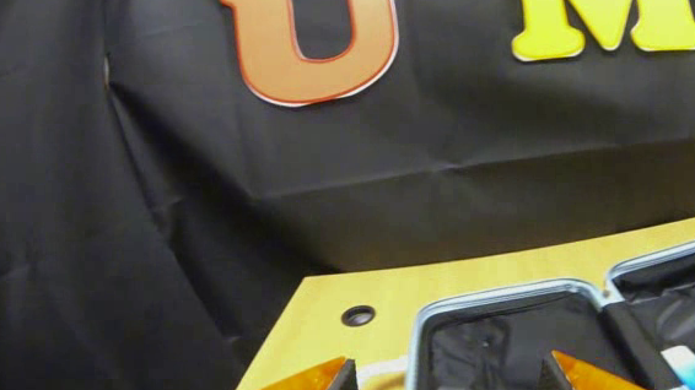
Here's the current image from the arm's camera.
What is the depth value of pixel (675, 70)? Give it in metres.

0.427 m

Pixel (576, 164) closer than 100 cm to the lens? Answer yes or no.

Yes

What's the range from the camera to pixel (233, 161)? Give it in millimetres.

660 mm

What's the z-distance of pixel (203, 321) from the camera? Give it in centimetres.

70.5 cm

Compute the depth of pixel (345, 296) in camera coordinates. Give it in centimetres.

61.6 cm

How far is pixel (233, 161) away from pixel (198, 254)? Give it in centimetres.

22.7 cm

